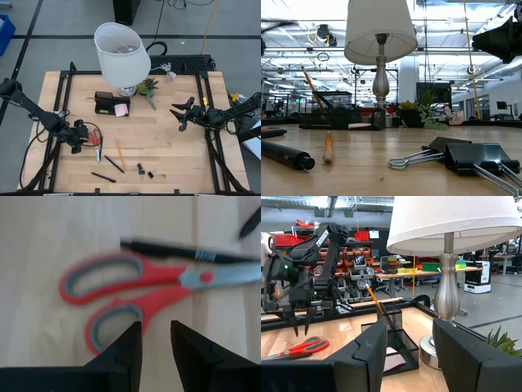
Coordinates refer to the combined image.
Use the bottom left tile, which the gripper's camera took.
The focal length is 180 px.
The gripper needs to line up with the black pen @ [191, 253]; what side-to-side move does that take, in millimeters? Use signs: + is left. -36
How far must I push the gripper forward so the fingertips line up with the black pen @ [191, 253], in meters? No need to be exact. 0.06
